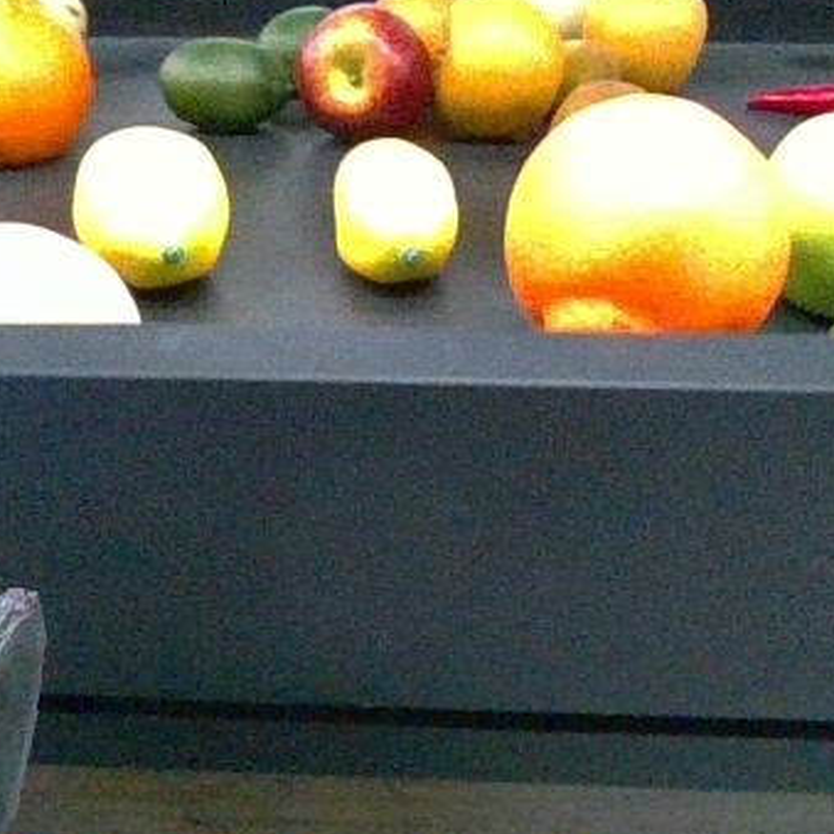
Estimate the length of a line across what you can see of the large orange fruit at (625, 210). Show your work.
True span ≈ 8.4 cm
Edges: (508, 210), (778, 210)
Apparent span = 778 − 508 = 270 px
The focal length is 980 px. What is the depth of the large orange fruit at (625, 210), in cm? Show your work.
Depth = focal length × true span ÷ apparent span = 980 × 8.4 ÷ 270 = 30.5 cm
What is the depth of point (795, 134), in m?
0.369
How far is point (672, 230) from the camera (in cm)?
28.4
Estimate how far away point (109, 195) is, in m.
0.392
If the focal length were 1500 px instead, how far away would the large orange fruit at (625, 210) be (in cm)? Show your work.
Depth = focal length × true span ÷ apparent span = 1500 × 8.4 ÷ 270 = 46.7 cm
